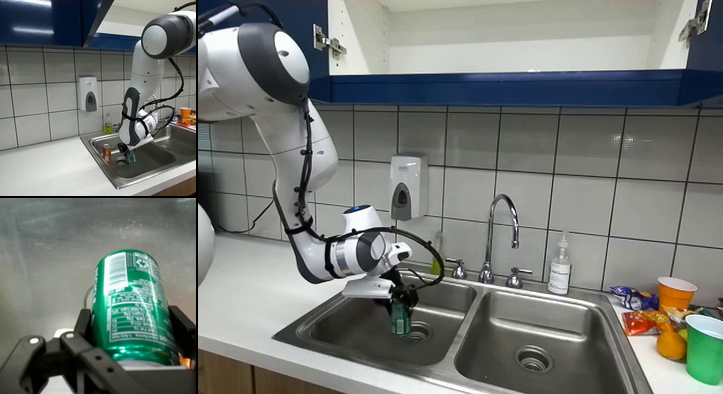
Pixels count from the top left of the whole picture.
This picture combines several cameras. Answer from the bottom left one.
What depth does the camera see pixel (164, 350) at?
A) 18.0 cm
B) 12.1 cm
B) 12.1 cm
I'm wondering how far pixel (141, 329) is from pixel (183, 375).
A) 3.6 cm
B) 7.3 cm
A) 3.6 cm
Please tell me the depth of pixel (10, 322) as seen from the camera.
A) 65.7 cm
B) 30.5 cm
B) 30.5 cm
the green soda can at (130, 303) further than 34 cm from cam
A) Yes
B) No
B) No
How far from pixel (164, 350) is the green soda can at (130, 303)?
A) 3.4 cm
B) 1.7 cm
A) 3.4 cm
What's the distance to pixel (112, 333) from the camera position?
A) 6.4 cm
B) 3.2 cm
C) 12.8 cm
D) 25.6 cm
C) 12.8 cm
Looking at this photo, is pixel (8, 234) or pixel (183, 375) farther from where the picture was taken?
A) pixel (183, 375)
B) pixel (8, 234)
B) pixel (8, 234)
